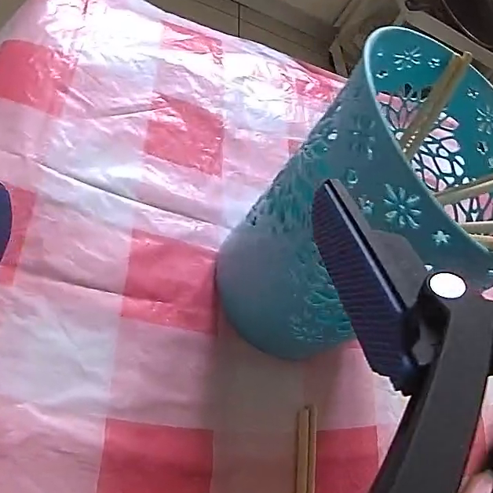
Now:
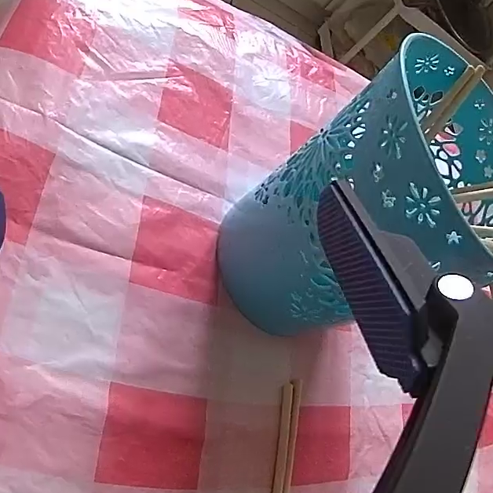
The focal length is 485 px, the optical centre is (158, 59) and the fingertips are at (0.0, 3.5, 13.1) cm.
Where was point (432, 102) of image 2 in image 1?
[422, 98]
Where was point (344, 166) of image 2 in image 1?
[319, 174]
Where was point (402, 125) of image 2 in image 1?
[370, 124]
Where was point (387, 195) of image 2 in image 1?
[364, 200]
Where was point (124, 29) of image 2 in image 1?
[104, 66]
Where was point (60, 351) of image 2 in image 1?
[51, 388]
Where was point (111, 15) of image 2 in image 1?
[90, 54]
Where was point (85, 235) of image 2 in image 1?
[73, 273]
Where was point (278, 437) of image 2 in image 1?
[295, 464]
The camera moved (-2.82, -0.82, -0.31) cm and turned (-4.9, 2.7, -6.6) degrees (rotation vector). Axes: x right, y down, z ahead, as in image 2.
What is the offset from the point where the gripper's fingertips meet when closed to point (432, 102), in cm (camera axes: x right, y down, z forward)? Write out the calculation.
Same point in image 1: (422, 98)
Lens distortion: too large to triangulate
Depth ≈ 25.0 cm
Right of the camera ≈ 16.0 cm
Down from the camera ≈ 2.5 cm
From the fingertips = (right, down, depth) − fingertips = (16.0, 2.5, 25.0) − (0.0, 3.5, 13.1) = (16.0, -1.0, 11.9) cm
Between the fingers? no
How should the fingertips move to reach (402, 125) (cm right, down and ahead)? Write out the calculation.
Same point in image 1: (370, 124)
Lens distortion: too large to triangulate
Depth ≈ 16.6 cm
Right of the camera ≈ 9.2 cm
Down from the camera ≈ 2.5 cm
From the fingertips = (right, down, depth) − fingertips = (9.2, 2.5, 16.6) − (0.0, 3.5, 13.1) = (9.2, -1.0, 3.5) cm
Between the fingers? no
